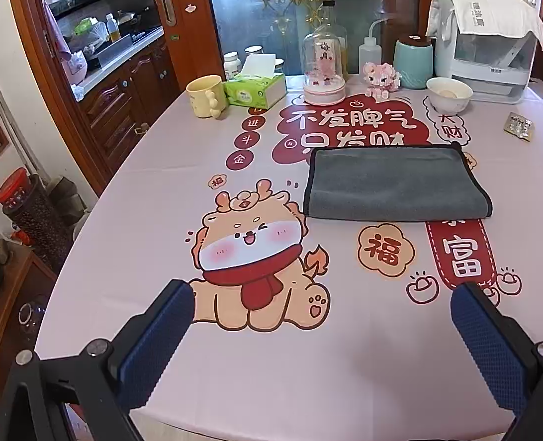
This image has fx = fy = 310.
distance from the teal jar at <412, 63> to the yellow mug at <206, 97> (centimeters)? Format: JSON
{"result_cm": 52.8}
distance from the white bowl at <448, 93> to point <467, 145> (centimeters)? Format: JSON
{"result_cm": 17.0}
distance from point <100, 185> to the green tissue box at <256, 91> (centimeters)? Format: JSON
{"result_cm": 113.3}
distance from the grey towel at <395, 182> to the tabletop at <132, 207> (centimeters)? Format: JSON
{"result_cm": 49.3}
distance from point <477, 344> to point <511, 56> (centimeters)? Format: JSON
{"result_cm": 79.7}
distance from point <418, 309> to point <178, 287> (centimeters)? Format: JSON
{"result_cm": 33.1}
